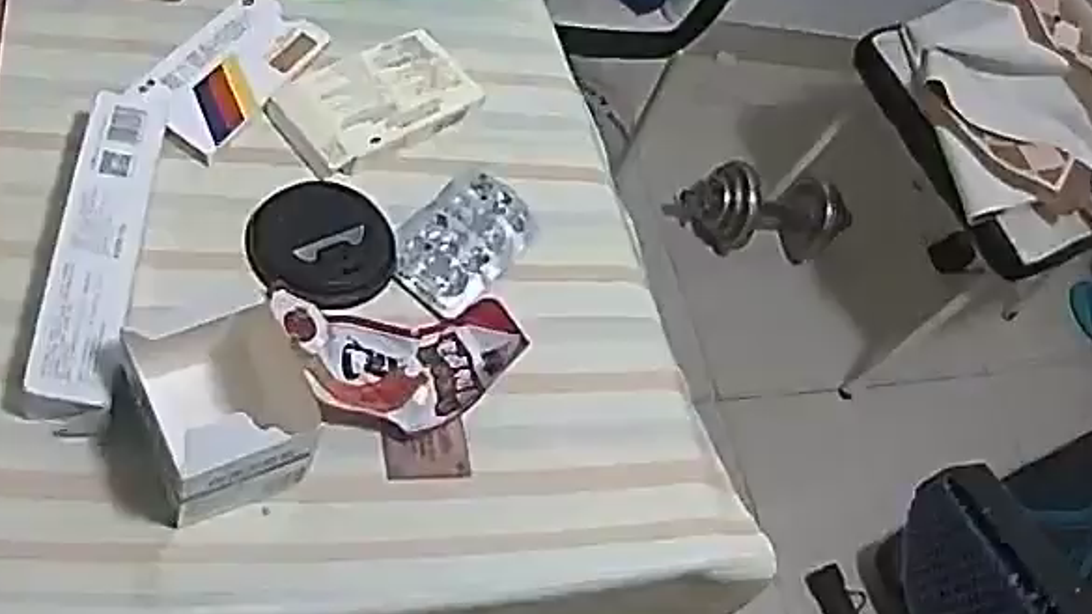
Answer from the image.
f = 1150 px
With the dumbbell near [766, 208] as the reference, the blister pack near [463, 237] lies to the left in the picture.
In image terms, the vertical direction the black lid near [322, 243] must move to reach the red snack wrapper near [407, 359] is down.
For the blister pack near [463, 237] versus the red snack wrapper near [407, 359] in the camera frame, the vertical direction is up.
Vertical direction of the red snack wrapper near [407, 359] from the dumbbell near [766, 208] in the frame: down
